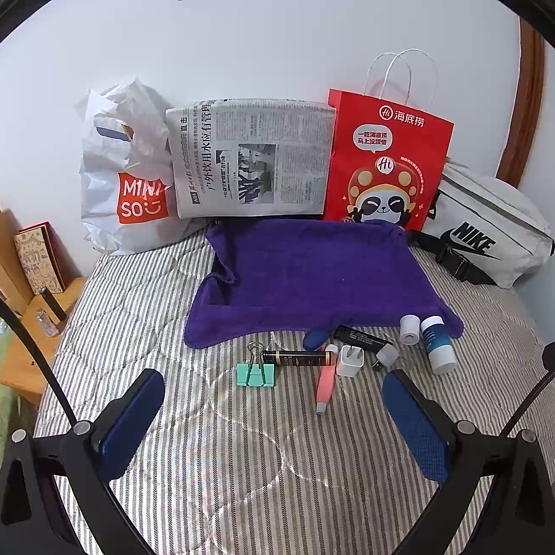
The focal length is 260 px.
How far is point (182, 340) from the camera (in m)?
0.319
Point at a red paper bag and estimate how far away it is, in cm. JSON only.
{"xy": [388, 153], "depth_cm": 37.7}
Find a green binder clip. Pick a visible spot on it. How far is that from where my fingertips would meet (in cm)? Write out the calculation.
Where the fingertips would meet: at (273, 364), depth ≈ 13.1 cm
Green binder clip: at (251, 374), depth ≈ 28.1 cm
Ahead = object depth − fingertip depth = 28.1 − 13.1 = 15.0 cm
Right of the fingertips ≈ -2.4 cm
Down from the fingertips ≈ 5.2 cm
Total distance = √(ahead² + right² + down²) = √(15.0² + (-2.4)² + 5.2²) = 16.1 cm
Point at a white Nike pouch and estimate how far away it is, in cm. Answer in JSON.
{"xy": [483, 230], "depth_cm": 38.5}
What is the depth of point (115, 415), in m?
0.070
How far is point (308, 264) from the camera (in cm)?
41.8
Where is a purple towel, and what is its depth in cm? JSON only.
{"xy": [279, 274], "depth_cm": 39.9}
